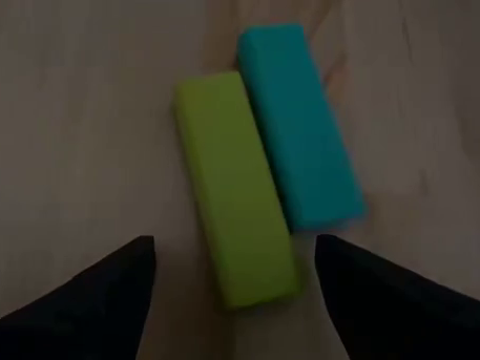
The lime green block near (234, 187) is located 0.8 in from the end effector's fingertips.
